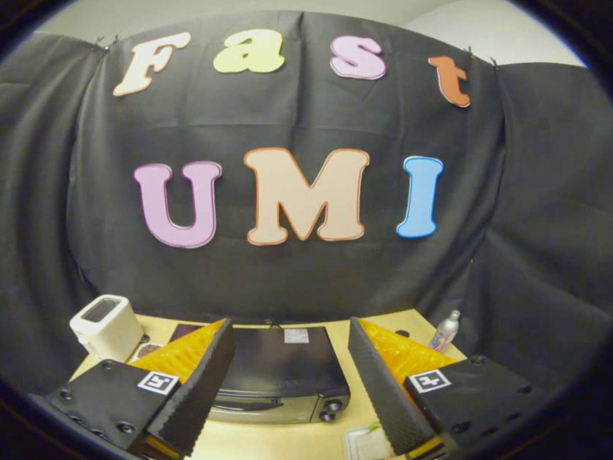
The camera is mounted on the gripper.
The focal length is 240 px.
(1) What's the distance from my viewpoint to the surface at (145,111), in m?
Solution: 0.540 m.
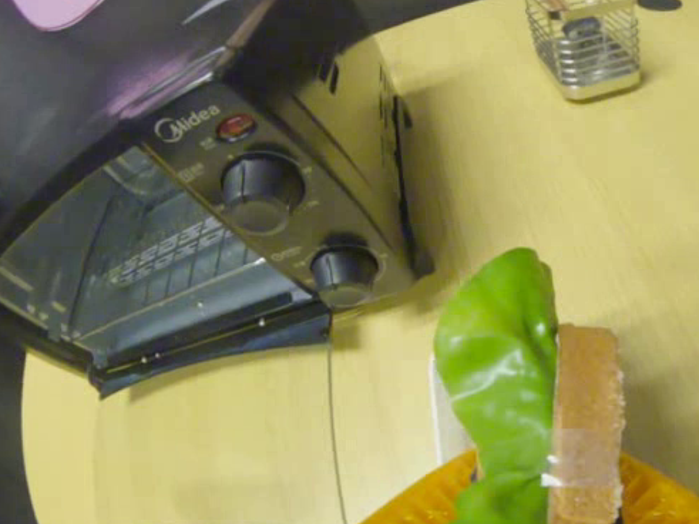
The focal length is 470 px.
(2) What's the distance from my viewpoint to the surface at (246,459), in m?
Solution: 0.297 m.
